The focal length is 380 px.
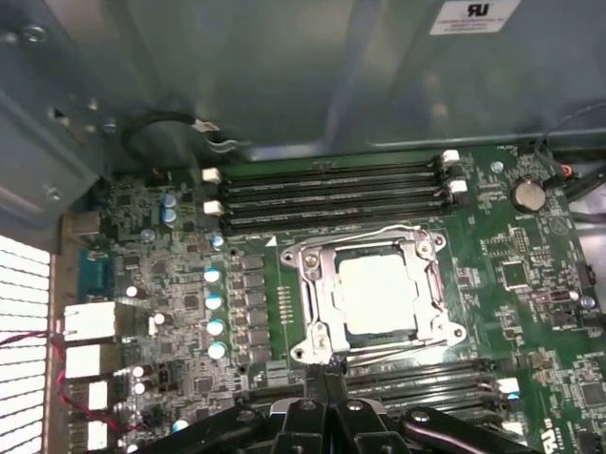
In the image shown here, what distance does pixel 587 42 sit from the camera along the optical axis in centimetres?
17.2

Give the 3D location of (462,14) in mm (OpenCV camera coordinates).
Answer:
(62, -83, 147)

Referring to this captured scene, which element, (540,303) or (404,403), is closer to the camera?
(404,403)

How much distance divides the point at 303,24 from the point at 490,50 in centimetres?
8.7

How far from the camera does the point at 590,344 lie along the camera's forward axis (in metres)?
0.230

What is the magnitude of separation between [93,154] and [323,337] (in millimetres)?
151

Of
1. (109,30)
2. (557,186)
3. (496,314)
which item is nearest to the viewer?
(109,30)

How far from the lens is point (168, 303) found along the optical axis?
21.6cm

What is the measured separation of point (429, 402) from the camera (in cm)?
20.8

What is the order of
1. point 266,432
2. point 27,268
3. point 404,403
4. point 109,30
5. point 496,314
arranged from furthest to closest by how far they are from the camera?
1. point 496,314
2. point 404,403
3. point 27,268
4. point 109,30
5. point 266,432

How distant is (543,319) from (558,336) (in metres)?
0.013

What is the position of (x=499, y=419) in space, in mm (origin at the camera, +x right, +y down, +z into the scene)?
(107, 104, 202)

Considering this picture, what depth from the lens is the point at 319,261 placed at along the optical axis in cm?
22.5

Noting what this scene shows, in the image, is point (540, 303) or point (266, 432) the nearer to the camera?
point (266, 432)

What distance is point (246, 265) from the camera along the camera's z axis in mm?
220

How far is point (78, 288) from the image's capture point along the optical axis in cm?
20.1

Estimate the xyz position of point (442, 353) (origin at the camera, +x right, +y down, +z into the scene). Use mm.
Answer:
(82, 74, 220)

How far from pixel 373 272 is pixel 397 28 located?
0.421 feet

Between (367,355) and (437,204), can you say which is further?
(437,204)

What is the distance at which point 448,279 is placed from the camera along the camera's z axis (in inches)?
9.19

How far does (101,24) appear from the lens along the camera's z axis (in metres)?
0.132

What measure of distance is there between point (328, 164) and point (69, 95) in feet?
0.484

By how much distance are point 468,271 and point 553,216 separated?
0.246ft
